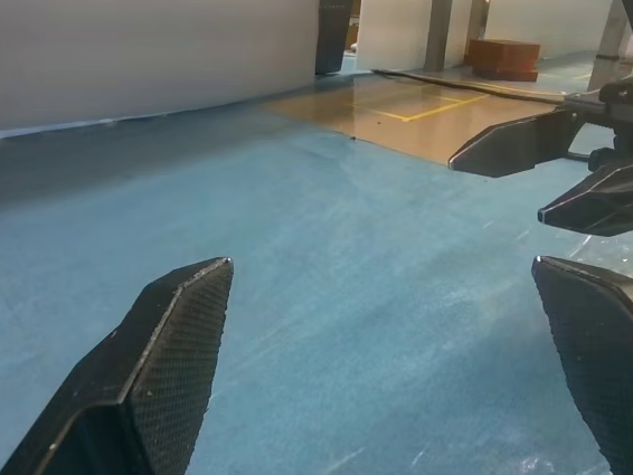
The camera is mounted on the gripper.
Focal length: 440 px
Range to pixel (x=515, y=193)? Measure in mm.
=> Roughly 365 mm.
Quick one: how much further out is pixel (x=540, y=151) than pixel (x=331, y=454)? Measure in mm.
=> Roughly 65 mm.
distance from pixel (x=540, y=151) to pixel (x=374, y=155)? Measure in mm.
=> Roughly 241 mm.
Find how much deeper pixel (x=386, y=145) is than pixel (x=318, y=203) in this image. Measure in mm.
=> Roughly 132 mm.
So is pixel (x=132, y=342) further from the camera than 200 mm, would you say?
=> No.
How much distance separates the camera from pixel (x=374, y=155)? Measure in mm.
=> Roughly 455 mm.
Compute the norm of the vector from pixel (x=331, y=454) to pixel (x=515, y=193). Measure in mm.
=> Roughly 288 mm.
